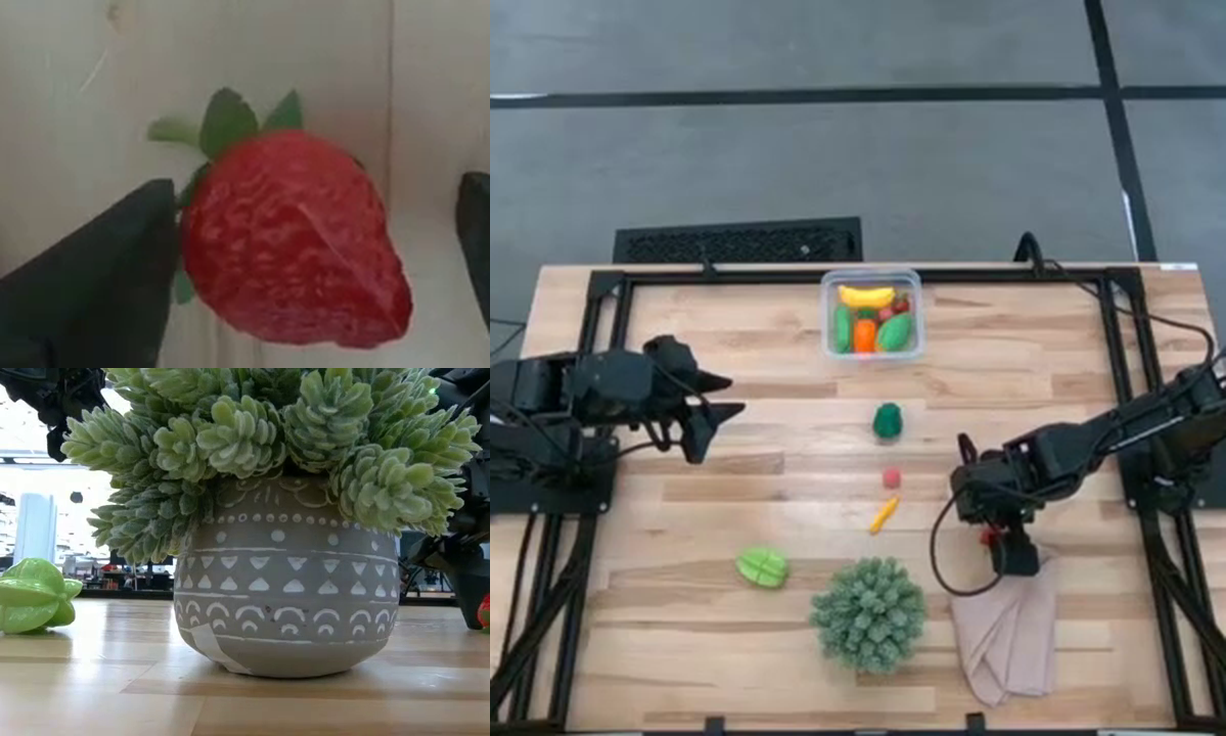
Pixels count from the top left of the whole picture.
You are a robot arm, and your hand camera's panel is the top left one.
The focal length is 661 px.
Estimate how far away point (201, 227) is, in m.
0.096
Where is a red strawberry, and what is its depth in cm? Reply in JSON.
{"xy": [286, 240], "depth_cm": 9.0}
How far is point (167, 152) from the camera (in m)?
0.124
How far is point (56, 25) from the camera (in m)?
0.124
